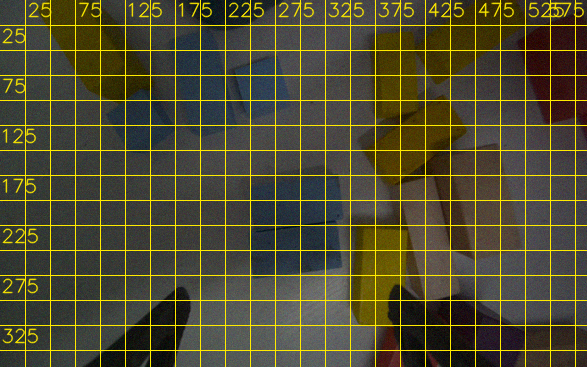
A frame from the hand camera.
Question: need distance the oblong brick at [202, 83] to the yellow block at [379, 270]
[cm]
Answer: Roughly 16.5 cm.

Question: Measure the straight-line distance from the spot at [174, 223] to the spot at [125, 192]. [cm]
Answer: Roughly 4.2 cm.

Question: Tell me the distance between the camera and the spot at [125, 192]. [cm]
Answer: Roughly 15.2 cm.

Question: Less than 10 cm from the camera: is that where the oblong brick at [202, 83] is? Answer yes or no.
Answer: No.

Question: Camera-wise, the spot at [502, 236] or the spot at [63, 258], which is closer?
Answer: The spot at [502, 236].

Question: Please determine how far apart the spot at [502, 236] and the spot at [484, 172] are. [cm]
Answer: Roughly 3.6 cm.

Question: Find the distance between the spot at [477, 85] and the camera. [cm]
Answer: Roughly 14.8 cm.

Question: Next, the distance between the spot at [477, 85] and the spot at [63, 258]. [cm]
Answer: Roughly 32.6 cm.

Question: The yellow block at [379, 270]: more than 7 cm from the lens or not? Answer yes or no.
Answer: Yes.

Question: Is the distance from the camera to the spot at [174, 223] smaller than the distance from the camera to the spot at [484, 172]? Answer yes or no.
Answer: No.

